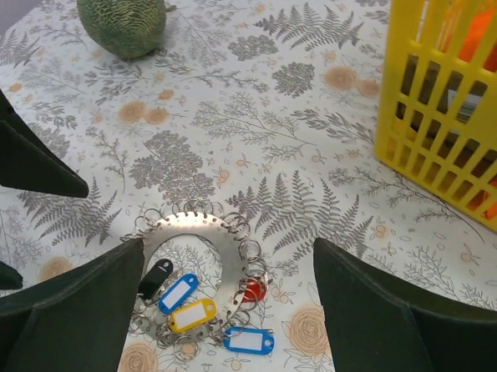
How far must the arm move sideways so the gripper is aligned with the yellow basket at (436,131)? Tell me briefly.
168 mm to the right, more or less.
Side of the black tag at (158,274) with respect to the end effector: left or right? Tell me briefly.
Left, no doubt.
